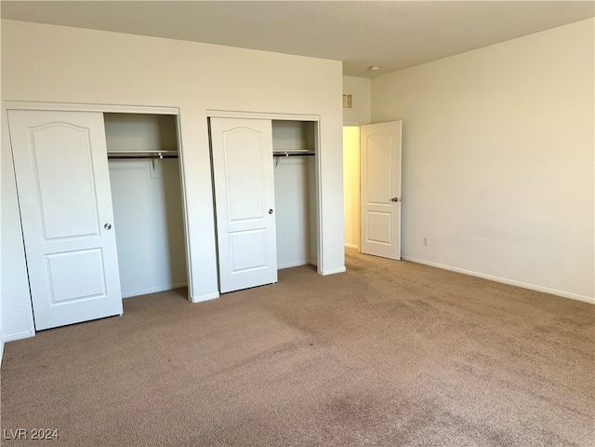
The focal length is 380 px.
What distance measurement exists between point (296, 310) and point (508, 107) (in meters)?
3.38

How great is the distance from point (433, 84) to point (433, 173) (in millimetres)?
1217

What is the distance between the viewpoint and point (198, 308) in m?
4.16

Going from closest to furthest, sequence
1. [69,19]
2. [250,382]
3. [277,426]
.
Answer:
1. [277,426]
2. [250,382]
3. [69,19]

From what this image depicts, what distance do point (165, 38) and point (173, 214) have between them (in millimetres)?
1975

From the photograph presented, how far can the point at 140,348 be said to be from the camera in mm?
3273

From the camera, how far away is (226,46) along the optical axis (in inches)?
165

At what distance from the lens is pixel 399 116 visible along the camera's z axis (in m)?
5.80

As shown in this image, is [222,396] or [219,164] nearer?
[222,396]

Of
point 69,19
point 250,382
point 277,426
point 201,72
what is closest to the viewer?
point 277,426

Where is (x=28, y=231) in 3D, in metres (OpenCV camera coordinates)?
(-2.46, 0.07, 3.49)

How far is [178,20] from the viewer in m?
3.41

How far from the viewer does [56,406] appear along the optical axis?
2500mm

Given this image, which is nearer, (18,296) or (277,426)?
(277,426)

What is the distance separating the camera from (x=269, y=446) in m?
2.10

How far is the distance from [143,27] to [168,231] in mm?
2264

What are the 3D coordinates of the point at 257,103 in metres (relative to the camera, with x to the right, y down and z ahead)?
(-0.46, -1.40, 4.47)

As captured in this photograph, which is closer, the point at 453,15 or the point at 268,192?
the point at 453,15

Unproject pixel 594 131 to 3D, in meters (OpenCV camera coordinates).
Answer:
(2.94, -0.91, 3.78)

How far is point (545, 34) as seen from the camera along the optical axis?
4.01 meters

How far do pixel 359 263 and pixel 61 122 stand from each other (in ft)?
13.9

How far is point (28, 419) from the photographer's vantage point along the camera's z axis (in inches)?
93.2

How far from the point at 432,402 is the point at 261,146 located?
130 inches
